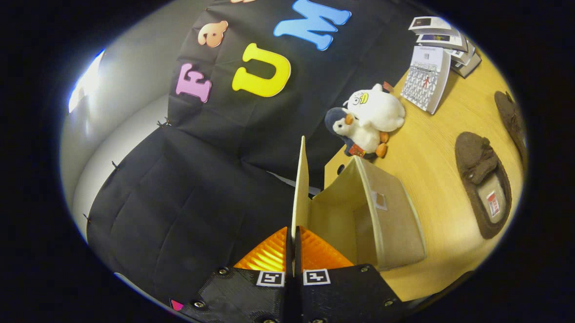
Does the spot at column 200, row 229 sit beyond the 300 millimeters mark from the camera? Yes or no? yes
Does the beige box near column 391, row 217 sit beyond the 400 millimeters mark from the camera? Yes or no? no
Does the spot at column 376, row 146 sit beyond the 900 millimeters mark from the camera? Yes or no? no
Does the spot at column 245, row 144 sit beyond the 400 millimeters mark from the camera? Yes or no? yes
